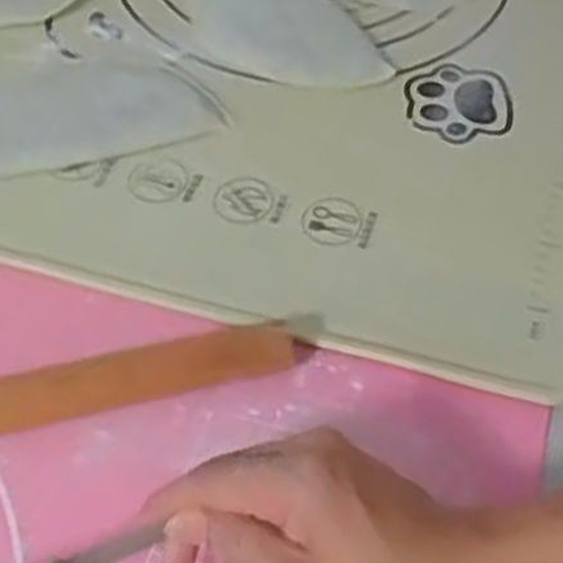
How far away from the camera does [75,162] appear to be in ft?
1.874

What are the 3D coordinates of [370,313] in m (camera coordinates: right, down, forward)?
(0.047, 0.017, 0.504)

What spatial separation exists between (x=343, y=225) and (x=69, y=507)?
0.210 meters

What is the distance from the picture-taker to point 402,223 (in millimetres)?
542

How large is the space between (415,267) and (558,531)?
20.4cm

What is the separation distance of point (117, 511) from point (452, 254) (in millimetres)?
226

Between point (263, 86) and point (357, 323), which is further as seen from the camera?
point (263, 86)

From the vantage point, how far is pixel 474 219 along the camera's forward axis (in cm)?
55.1

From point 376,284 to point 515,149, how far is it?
0.458ft

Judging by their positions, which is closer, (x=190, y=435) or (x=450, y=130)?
(x=190, y=435)

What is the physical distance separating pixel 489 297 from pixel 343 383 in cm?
10.0

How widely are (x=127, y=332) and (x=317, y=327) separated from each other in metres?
0.096

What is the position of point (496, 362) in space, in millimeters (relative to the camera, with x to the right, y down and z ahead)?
(109, 41, 481)

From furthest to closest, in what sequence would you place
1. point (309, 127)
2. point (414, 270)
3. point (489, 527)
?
point (309, 127) → point (414, 270) → point (489, 527)

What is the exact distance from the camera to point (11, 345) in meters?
0.493

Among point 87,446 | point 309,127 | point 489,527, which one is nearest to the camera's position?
point 489,527

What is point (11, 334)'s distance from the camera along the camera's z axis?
49.7 cm

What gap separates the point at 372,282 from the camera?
0.519 meters

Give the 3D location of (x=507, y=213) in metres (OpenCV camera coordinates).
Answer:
(0.133, -0.040, 0.553)

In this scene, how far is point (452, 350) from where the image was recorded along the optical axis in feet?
1.587

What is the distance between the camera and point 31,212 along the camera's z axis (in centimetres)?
54.4

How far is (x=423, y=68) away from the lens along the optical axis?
63.3 centimetres
